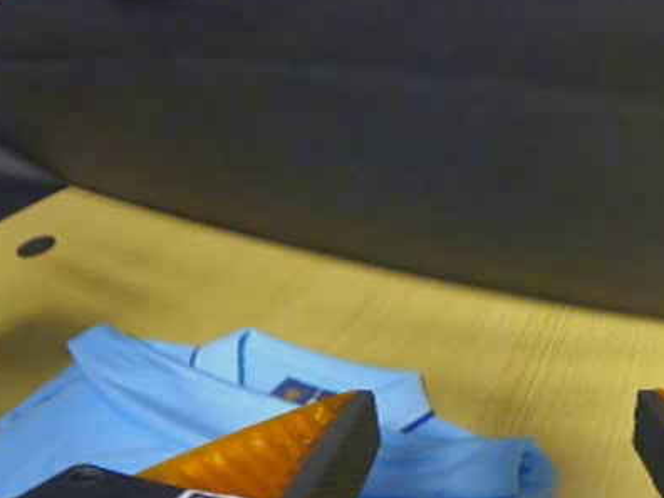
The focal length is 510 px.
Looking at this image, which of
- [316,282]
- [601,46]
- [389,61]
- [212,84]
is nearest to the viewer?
[601,46]

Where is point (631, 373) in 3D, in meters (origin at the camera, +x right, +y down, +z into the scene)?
(0.199, 0.103, 0.297)

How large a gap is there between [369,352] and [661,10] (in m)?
0.302

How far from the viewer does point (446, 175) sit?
11.83 inches

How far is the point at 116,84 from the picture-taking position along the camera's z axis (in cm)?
38.3

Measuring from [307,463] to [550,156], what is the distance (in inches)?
8.64

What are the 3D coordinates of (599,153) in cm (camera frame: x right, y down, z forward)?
(13.6, -5.7, 23.3)

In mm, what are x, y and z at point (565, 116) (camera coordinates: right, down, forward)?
(113, -75, 224)

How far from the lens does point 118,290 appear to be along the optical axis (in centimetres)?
45.0

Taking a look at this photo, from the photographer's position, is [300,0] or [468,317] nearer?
[300,0]

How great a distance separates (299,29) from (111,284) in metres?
0.335

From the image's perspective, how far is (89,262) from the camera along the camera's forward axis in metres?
0.494

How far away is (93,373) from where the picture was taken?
0.345 meters

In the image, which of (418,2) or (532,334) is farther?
(532,334)

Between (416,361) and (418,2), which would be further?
(416,361)

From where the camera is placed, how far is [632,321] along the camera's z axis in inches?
13.29

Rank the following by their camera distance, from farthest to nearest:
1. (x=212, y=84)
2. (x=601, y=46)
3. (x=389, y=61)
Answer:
(x=212, y=84), (x=389, y=61), (x=601, y=46)

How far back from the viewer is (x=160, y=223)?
1.785ft

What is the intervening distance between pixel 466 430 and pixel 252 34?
0.978 feet

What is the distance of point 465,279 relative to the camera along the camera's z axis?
0.388 m

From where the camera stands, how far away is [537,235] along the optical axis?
310 mm

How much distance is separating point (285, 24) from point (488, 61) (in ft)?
0.382

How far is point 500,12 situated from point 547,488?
282mm
